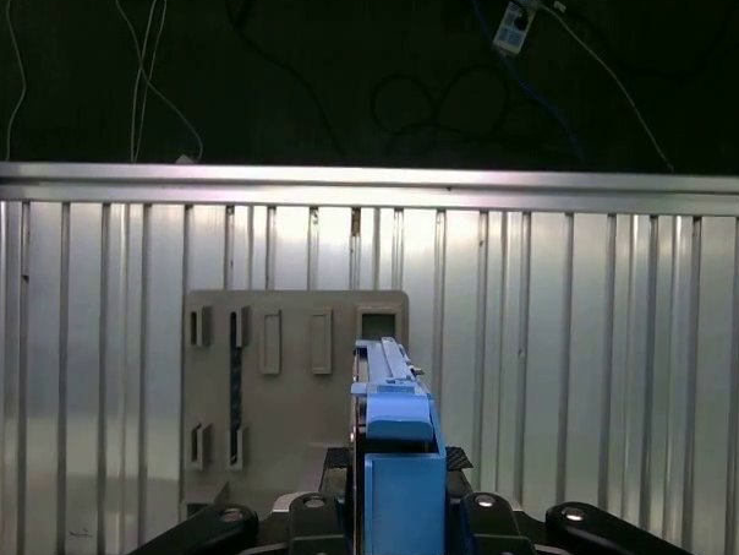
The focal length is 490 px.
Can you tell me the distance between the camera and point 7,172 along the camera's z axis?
45.3 cm

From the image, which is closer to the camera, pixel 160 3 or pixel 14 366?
pixel 14 366

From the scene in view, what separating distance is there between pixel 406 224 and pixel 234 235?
16.3 cm

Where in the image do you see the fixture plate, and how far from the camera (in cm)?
(291, 387), 44.5 cm

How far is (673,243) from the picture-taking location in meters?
0.456

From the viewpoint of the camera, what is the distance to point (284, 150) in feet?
4.175

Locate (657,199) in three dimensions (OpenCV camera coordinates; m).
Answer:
(0.268, -0.073, 0.453)

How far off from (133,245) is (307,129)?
0.893 meters

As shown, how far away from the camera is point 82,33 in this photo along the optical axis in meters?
1.285

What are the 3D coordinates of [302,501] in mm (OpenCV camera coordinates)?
(-15, 51, 110)

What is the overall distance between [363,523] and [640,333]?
41.8 centimetres

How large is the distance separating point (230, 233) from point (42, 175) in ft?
0.619

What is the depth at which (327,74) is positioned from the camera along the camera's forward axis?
1.270 m

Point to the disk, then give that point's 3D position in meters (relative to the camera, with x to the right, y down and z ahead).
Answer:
(397, 434), at (0.007, 0.041, 0.127)

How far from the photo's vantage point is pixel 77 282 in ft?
1.492

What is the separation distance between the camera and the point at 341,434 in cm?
44.5

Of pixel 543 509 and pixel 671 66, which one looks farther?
pixel 671 66

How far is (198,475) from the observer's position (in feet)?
1.462
